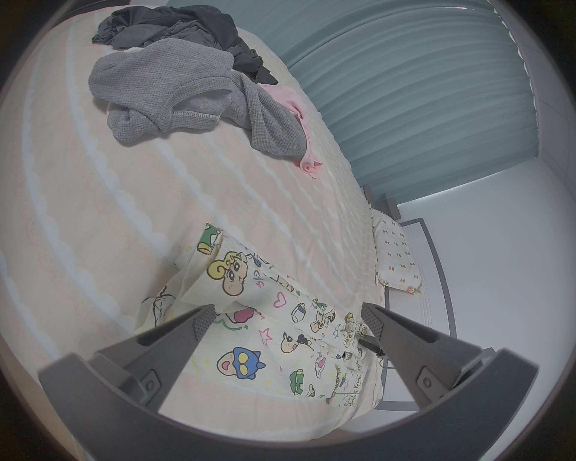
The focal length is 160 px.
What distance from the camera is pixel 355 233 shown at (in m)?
0.669

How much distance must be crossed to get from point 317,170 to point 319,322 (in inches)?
16.79

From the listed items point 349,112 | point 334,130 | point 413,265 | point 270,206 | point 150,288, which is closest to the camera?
point 150,288

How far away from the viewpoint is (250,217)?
0.226m

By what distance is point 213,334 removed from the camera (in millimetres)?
130

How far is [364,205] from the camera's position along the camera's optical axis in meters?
1.078

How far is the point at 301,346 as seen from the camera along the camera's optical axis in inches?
8.08

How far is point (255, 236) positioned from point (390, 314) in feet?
0.624

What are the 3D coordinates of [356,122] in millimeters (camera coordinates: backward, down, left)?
(-1056, -895, -567)

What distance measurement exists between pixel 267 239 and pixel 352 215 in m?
0.597

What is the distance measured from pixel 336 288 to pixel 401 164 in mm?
1479

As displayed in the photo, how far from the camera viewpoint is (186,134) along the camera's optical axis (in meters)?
0.177

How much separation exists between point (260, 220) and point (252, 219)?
1.6cm

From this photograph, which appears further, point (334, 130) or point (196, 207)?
point (334, 130)

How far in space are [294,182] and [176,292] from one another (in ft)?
1.045

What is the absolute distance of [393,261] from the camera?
0.883 m

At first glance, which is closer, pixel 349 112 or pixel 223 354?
pixel 223 354

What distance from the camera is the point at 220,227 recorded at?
7.27 inches

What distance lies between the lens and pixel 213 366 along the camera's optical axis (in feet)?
0.384

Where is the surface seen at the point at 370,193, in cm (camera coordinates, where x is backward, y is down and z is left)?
(-152.2, -39.8, -88.3)

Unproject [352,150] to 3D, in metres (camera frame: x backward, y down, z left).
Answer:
(-1.250, -0.728, -0.587)

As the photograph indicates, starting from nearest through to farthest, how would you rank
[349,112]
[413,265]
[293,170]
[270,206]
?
1. [270,206]
2. [293,170]
3. [413,265]
4. [349,112]
